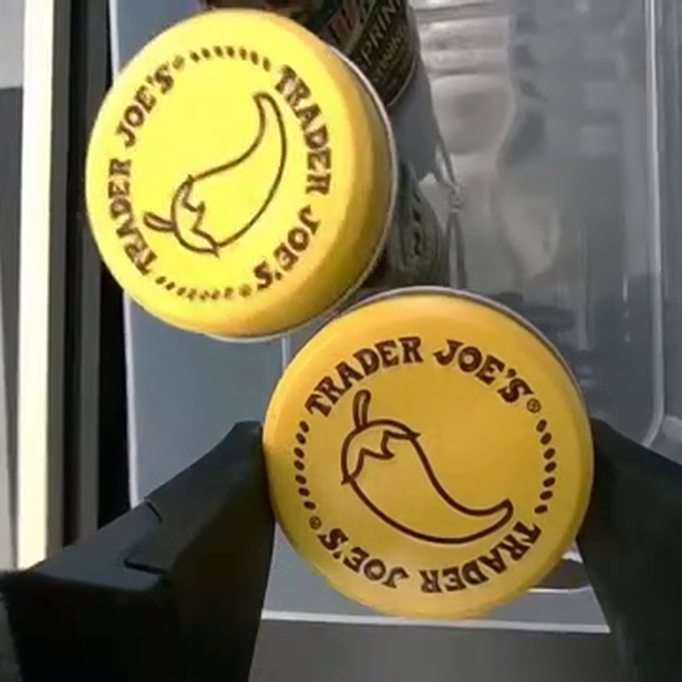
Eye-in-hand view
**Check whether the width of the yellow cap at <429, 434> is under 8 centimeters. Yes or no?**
yes

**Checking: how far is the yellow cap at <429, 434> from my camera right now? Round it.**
0.08 meters

